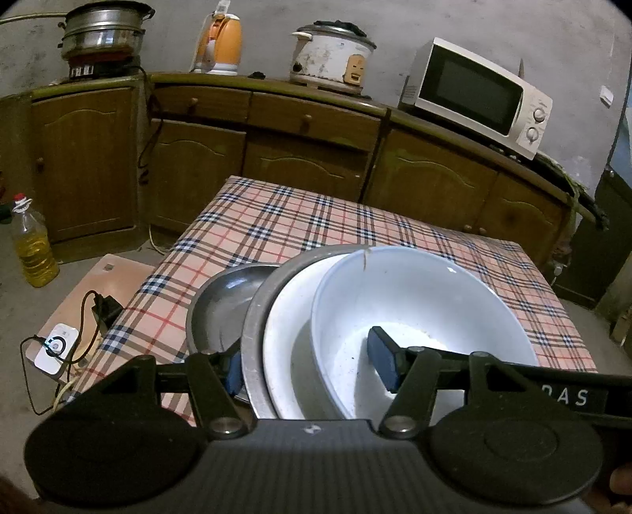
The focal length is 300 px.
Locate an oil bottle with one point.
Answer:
(33,245)

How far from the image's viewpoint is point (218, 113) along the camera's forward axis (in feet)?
2.54

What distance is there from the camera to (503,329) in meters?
0.15

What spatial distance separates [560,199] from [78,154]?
5.426 ft

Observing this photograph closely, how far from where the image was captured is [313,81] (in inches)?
32.40

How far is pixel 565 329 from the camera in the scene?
0.51 meters

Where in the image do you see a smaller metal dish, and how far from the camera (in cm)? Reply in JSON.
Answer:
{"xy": [221, 304], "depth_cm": 36.8}

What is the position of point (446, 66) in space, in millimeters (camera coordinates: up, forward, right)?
(610, 664, 394)

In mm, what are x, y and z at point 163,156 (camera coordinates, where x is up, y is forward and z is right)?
(395, 879, -530)

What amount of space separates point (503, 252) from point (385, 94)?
2.711ft

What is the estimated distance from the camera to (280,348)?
0.381ft

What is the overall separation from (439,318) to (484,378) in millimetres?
106

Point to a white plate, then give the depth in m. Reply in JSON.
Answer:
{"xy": [288, 328], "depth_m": 0.124}

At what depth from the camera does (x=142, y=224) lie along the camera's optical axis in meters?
1.04

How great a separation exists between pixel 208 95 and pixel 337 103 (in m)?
0.39

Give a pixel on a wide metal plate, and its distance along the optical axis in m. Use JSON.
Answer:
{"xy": [252, 324], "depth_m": 0.121}

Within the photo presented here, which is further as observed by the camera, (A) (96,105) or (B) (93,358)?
(A) (96,105)

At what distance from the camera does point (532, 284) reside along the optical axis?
0.64 metres

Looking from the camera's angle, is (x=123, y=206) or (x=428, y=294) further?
(x=123, y=206)

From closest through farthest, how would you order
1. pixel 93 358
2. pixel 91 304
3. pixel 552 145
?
pixel 93 358 < pixel 91 304 < pixel 552 145

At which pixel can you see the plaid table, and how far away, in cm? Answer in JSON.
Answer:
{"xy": [300, 221], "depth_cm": 60.4}

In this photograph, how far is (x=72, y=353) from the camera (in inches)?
12.10

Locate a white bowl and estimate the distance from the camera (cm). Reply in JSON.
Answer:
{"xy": [427, 300], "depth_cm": 17.5}
